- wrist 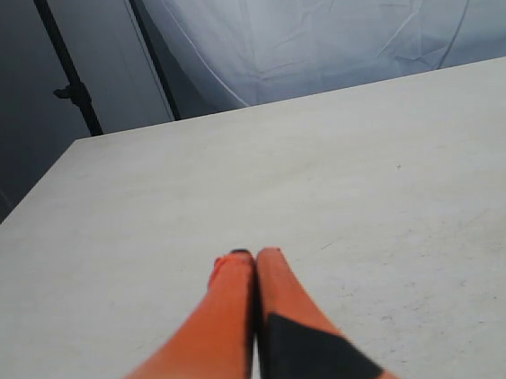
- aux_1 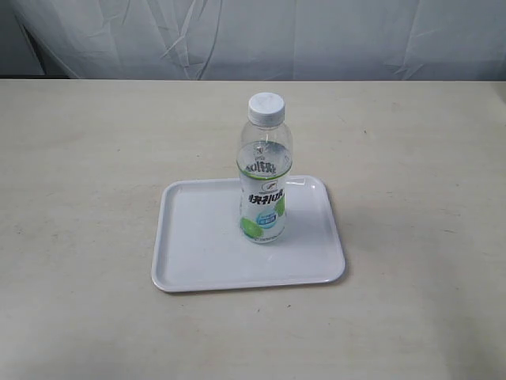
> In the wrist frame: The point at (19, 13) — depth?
981mm.
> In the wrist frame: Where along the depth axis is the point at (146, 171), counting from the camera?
615mm.
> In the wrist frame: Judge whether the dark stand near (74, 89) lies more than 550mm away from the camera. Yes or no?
Yes.
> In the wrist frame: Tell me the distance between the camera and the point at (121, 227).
510mm.
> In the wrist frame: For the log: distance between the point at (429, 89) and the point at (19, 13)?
887mm.
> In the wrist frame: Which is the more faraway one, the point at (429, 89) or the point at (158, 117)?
The point at (158, 117).
